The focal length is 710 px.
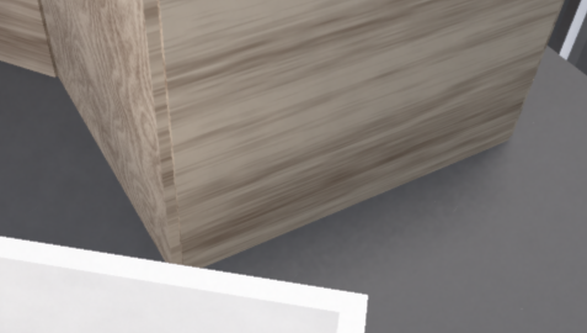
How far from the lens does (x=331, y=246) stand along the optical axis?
57.3 centimetres

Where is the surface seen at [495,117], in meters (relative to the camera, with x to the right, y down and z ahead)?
(0.177, -0.042, 0.636)

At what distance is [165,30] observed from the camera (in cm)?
38.9

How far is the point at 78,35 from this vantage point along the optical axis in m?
0.551

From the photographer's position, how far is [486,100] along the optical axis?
610 millimetres

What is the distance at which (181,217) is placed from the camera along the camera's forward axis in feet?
1.633

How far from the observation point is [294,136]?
50.6cm

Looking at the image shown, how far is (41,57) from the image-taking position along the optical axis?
0.688 metres

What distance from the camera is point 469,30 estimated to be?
534 mm

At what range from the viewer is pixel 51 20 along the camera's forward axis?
634mm
